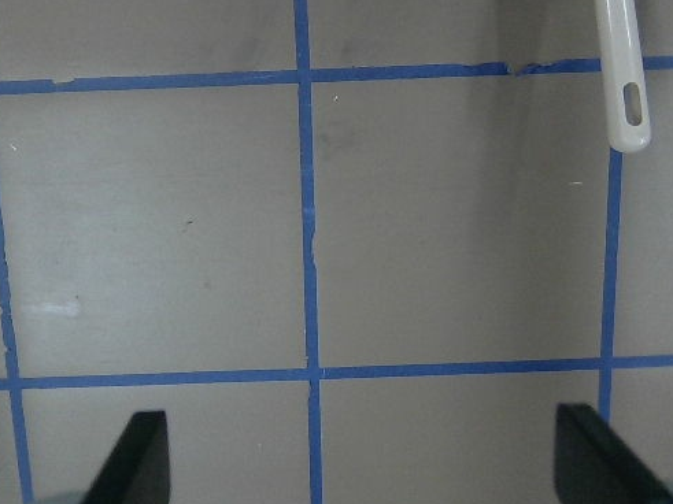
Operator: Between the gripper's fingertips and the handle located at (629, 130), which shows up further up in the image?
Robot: The handle located at (629, 130) is further up in the image.
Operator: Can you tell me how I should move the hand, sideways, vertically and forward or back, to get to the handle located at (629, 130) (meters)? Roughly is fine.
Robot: It needs 0.19 m right, 0.07 m up and 0.25 m forward.
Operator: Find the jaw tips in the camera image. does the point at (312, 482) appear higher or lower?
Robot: The point at (312, 482) is lower in the camera image.
